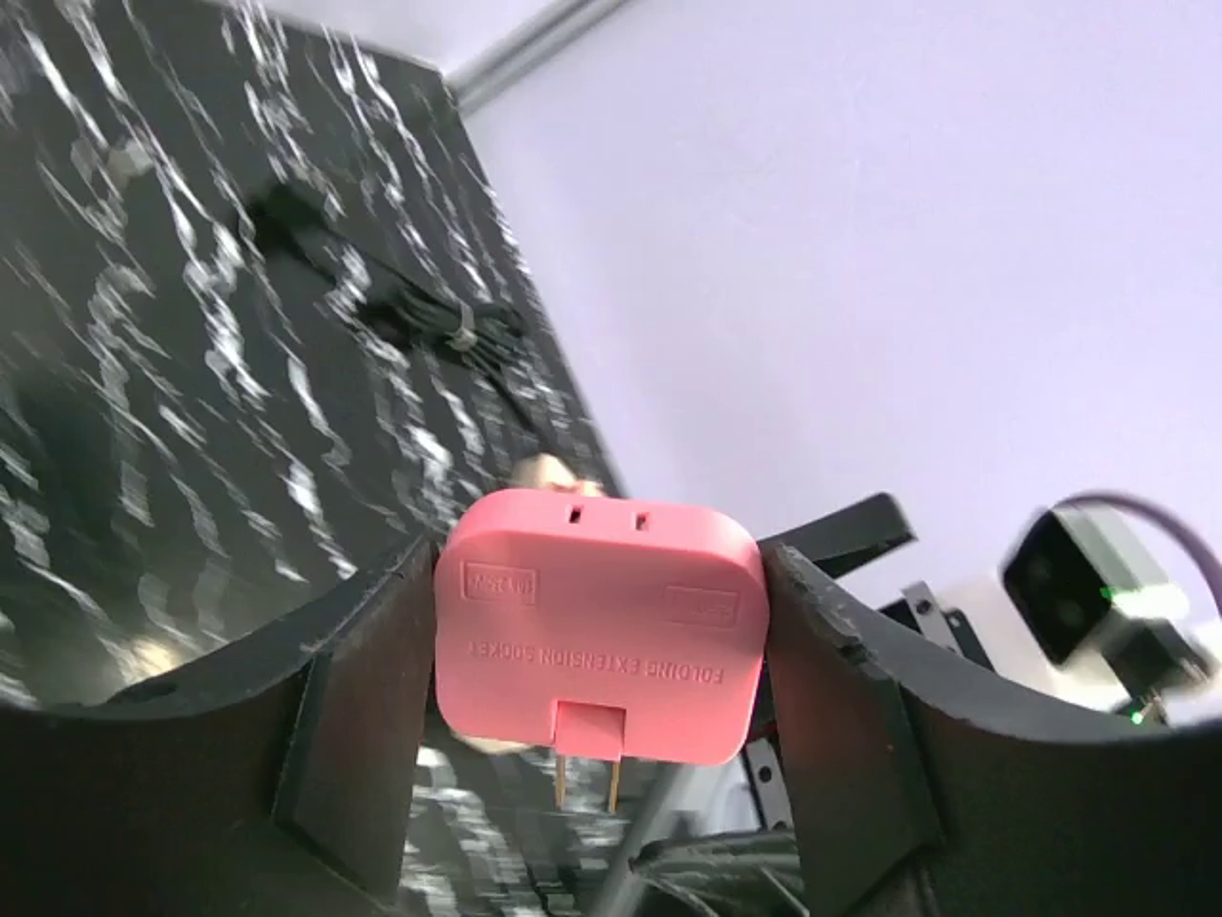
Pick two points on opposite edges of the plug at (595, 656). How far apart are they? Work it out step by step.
True span ≈ 5.2 cm
Edge pixels: (585, 758), (611, 499)
Span in pixels = √((611 − 585)² + (758 − 499)²) = 260 px
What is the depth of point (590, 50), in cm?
74.2
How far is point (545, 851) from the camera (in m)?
0.534
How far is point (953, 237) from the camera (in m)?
0.671
